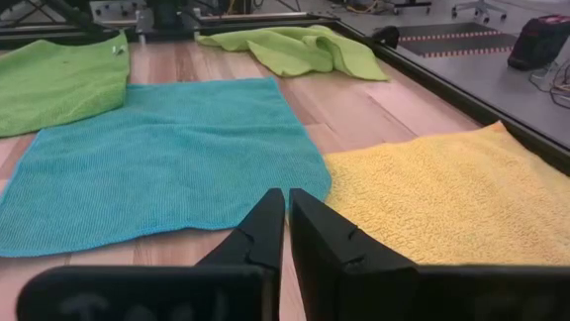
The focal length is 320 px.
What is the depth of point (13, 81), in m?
0.464
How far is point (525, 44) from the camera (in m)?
2.884
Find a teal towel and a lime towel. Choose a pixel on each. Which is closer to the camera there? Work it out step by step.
Teal towel: pixel (166, 165), depth ≈ 31.8 cm
Lime towel: pixel (296, 50), depth ≈ 56.2 cm
Depths: 31.8 < 56.2
Closer: teal towel
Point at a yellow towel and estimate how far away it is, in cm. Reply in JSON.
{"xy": [456, 197], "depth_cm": 28.5}
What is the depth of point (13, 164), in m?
0.317
